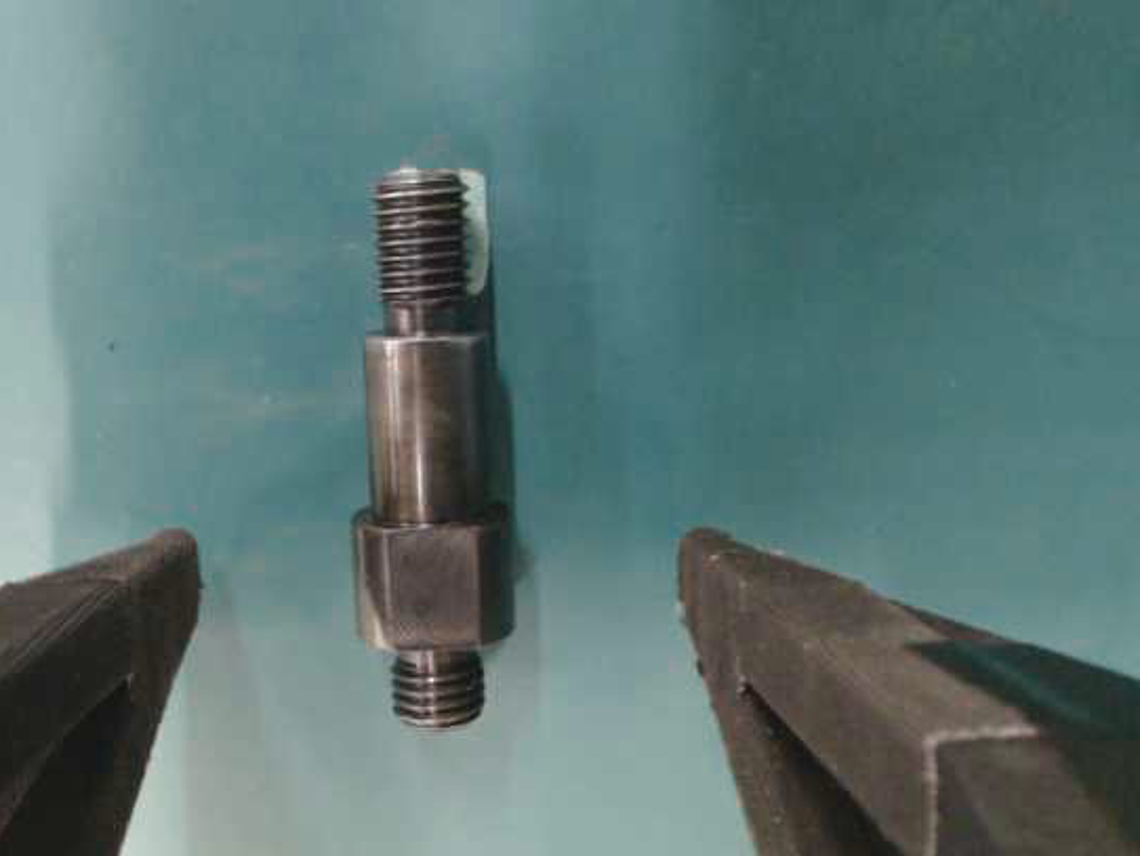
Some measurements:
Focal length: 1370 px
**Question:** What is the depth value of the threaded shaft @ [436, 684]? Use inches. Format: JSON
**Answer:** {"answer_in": 6.6}

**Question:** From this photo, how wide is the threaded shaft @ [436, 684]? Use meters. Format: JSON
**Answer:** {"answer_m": 0.011}

